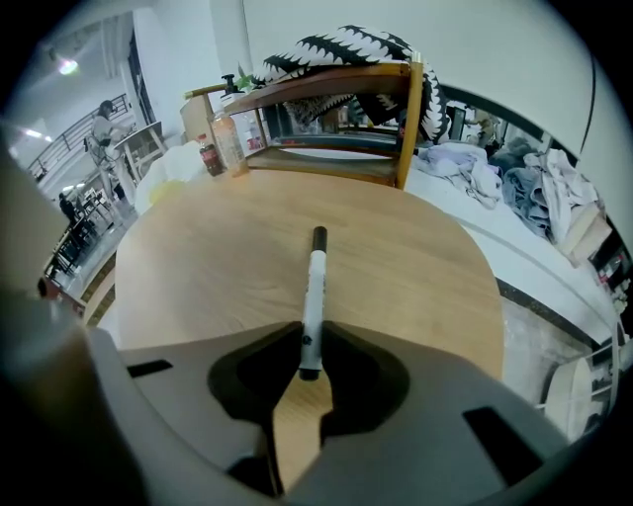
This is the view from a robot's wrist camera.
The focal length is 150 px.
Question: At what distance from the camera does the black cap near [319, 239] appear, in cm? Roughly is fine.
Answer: ~16 centimetres

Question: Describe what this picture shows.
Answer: A gripper holds a white and black marker over a round wooden table, with a small wooden shelf, bottles and piles of clothes behind it.

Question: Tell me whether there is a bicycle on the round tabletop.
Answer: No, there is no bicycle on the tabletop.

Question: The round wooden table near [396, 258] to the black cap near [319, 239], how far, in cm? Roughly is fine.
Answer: ~9 centimetres

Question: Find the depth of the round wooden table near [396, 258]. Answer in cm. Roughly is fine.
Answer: ~16 centimetres

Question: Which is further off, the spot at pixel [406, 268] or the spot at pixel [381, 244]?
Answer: The spot at pixel [381, 244]

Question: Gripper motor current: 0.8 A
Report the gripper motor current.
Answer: 0.8 A

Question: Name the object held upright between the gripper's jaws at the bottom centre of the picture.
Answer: a marker pen

